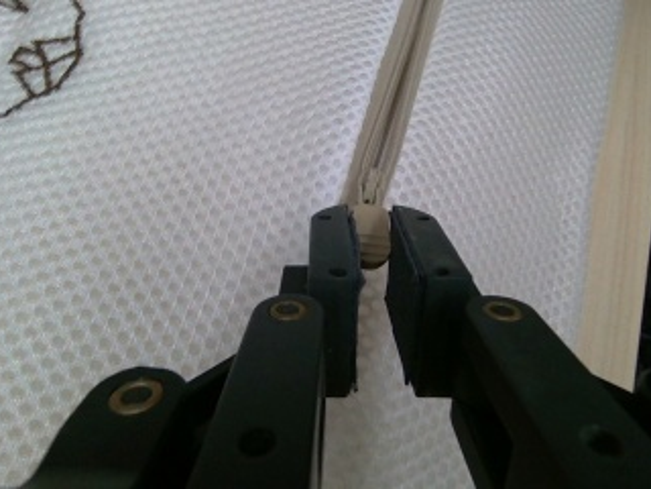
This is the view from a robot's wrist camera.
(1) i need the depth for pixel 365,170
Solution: 13.1 cm.
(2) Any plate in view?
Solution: No.
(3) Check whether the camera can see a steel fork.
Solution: No.
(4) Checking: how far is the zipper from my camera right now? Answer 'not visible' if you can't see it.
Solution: 14.4 cm.
